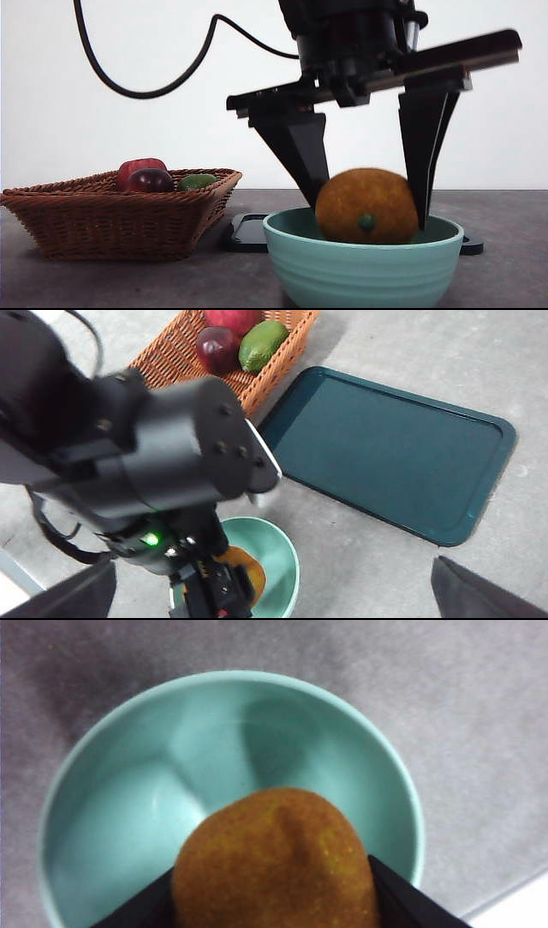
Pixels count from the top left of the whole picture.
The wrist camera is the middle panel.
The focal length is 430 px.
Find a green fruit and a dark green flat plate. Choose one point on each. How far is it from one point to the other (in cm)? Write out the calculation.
Green fruit: at (262, 343), depth ≈ 54.1 cm
Dark green flat plate: at (389, 454), depth ≈ 47.5 cm
Offset across the image ≈ 20.0 cm
Depth offset = 54.1 − 47.5 = 6.6 cm
Distance = √(offset across the image² + depth offset²) = √(20.0² + 6.6²) = 21.1 cm
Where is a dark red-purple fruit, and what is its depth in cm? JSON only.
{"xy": [217, 347], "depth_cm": 55.4}
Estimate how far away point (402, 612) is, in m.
0.387
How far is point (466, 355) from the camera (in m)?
0.532
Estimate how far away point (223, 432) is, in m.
0.215
